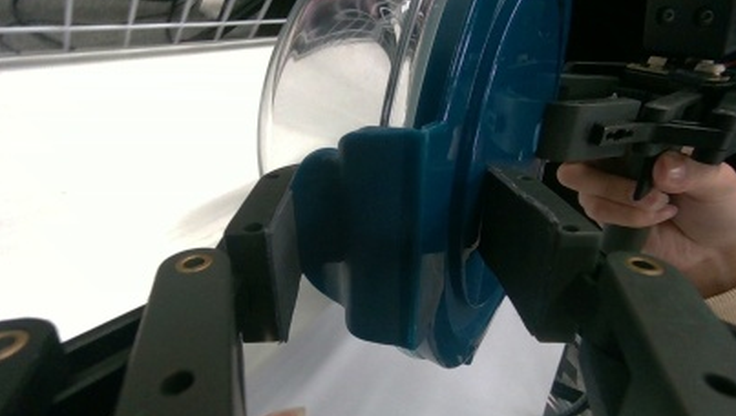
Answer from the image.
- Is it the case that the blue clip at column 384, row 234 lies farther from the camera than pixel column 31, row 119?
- no
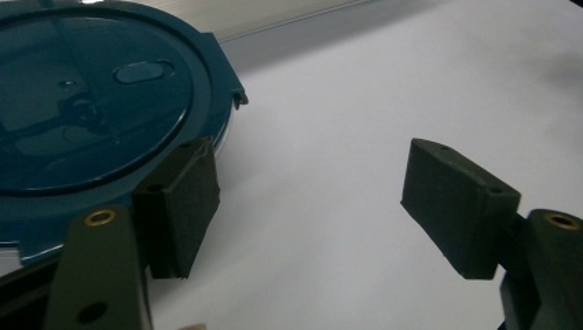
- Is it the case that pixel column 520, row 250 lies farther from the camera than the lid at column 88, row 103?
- no
